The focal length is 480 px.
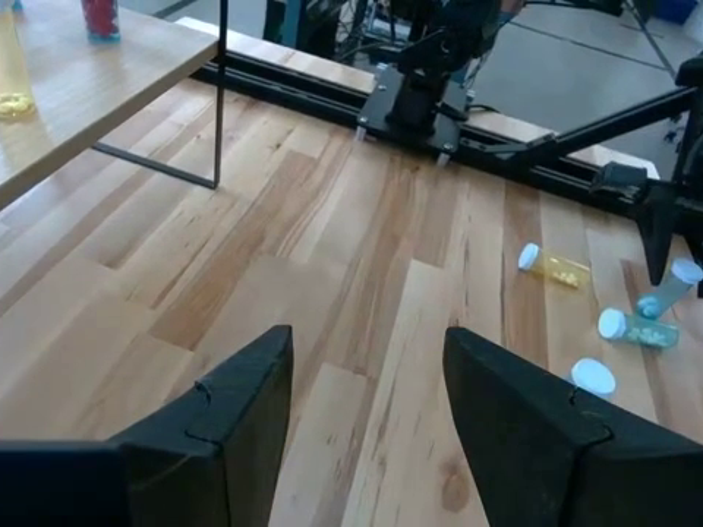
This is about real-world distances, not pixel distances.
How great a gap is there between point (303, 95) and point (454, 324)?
0.36 metres

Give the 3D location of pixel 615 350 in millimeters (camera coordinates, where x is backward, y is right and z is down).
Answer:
(-424, 233, 77)

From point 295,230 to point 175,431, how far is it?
39.3cm

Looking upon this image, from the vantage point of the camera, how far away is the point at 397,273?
436mm

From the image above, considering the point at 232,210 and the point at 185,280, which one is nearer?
the point at 185,280

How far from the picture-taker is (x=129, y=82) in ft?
0.96

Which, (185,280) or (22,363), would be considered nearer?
(22,363)

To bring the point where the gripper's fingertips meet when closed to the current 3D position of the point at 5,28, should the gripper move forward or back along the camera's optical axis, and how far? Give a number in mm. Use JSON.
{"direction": "forward", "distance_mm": 109}

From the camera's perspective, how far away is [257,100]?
0.61 m

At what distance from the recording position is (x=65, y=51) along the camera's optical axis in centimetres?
30.1

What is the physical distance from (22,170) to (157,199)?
222mm

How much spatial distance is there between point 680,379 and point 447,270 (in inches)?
8.61

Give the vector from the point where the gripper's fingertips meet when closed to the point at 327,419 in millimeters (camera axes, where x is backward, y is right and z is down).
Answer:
(-209, -23, 85)

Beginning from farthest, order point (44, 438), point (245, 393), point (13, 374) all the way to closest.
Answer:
1. point (13, 374)
2. point (44, 438)
3. point (245, 393)

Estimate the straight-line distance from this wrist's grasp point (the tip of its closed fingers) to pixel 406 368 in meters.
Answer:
0.26

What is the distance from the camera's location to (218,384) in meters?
0.07

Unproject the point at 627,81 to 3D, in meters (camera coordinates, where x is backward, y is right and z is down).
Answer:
(-3.265, 1.868, -1.236)

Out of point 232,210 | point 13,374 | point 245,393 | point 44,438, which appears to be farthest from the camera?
point 232,210

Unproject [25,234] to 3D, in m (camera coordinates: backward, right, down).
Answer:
(-0.375, -0.267, -0.023)

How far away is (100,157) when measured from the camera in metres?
0.46

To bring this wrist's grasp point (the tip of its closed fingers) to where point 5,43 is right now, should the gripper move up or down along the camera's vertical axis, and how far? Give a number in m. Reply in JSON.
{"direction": "up", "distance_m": 0.127}

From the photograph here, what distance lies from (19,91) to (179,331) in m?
0.18

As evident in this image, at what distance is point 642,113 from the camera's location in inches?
19.99

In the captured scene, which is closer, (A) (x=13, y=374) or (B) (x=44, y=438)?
(B) (x=44, y=438)

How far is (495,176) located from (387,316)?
294 millimetres

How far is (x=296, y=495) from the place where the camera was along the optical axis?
280 mm

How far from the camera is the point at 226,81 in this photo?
2.001 ft
